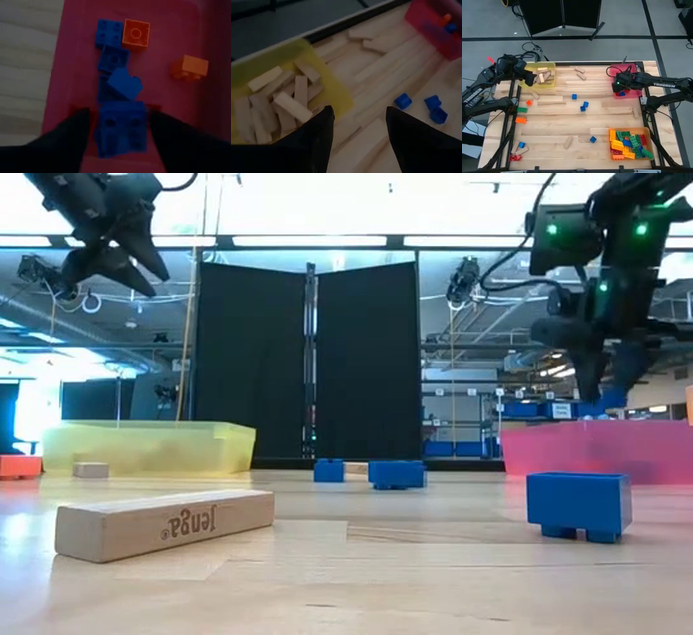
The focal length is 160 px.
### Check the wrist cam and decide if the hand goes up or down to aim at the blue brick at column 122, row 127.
down

